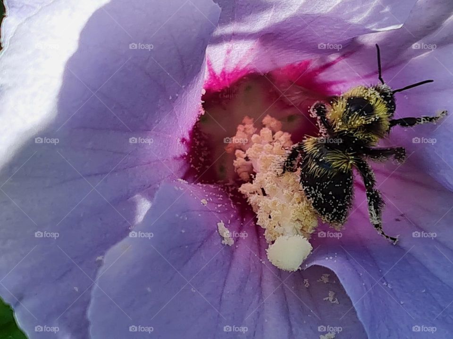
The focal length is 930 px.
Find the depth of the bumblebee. 0.123 m
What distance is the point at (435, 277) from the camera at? 0.123 m
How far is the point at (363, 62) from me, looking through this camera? 0.130 m
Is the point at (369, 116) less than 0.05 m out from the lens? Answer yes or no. no
